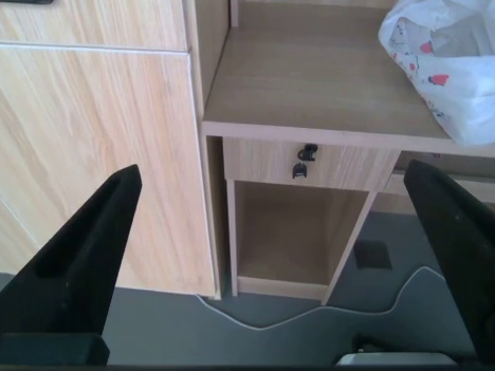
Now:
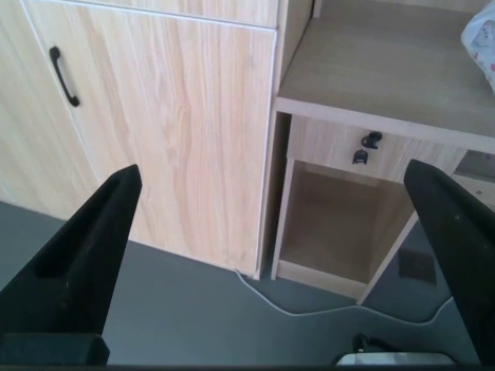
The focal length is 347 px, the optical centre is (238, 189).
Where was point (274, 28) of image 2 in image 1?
[186, 50]
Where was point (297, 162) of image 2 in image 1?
[237, 182]
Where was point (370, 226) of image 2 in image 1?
[322, 225]
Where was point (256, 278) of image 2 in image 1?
[217, 298]
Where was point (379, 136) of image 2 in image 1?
[314, 148]
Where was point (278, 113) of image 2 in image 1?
[208, 137]
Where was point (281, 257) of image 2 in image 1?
[239, 273]
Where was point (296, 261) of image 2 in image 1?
[255, 275]
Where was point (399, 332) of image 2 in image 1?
[365, 325]
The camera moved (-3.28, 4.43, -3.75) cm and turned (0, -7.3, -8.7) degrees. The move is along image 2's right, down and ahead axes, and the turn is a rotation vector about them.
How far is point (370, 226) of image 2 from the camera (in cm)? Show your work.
Same point in image 1: (322, 225)
Lens distortion: small
Corrected for the turn = (322, 225) rotated by (0, 7.3, 8.7) degrees = (364, 243)
Parallax in y = 243 - 226 = 17 px
Pixels from centre = 243 - 189 = 54 px
Depth = (focal length * move down - pixels from centre * move ahead) / parallax = (347 * 4.43 - 54 * (-3.75)) / 17 = (1537.21 - (-202.5)) / 17 = 1739.71 / 17 = 102.3 cm
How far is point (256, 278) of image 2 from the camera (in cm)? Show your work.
Same point in image 1: (217, 298)
Lens distortion: small
Corrected for the turn = (217, 298) rotated by (0, 7.3, 8.7) degrees = (245, 297)
Parallax in y = 297 - 278 = 19 px
Pixels from centre = 297 - 189 = 108 px
Depth = (focal length * move down - pixels from centre * move ahead) / parallax = (347 * 4.43 - 108 * (-3.75)) / 19 = (1537.21 - (-405)) / 19 = 1942.21 / 19 = 102.2 cm
